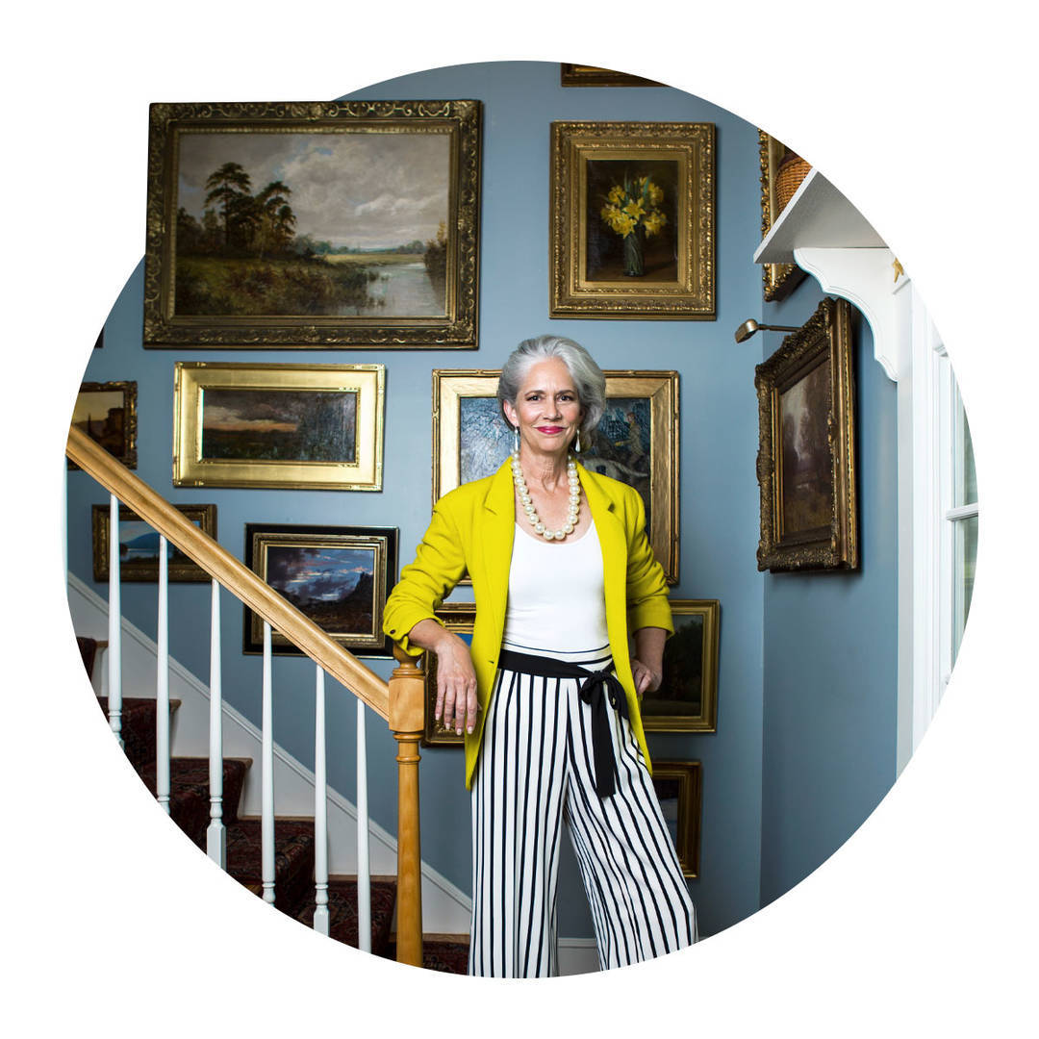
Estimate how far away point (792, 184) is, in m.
2.03
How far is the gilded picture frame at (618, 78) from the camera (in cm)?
286.7
